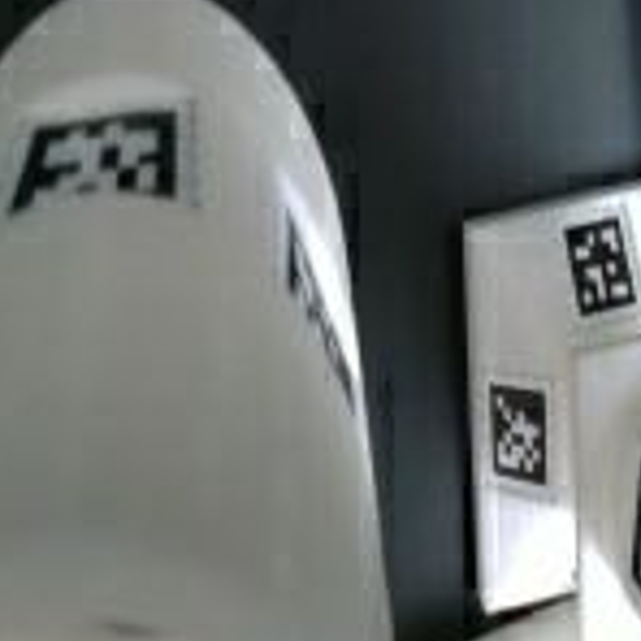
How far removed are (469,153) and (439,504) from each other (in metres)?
0.08

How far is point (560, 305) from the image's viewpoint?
242mm

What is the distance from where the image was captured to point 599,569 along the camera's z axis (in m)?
0.21

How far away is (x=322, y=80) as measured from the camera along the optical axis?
0.24 meters

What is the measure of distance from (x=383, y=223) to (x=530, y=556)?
9.2 centimetres

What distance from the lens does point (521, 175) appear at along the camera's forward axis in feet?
0.83

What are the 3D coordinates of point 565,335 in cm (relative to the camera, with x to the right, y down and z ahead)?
(8.6, 0.3, 23.9)

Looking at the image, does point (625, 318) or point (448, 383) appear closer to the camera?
point (625, 318)

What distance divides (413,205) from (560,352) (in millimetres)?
60

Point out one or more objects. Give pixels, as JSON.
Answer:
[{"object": "shade", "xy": [145, 383]}]

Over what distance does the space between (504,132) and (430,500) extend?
84mm

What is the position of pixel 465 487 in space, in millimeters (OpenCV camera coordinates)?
(57, 37, 268)

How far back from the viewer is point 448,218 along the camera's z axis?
0.25m

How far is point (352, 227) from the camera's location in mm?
252

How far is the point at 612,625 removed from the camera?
21.2 centimetres

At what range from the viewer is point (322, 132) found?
247mm
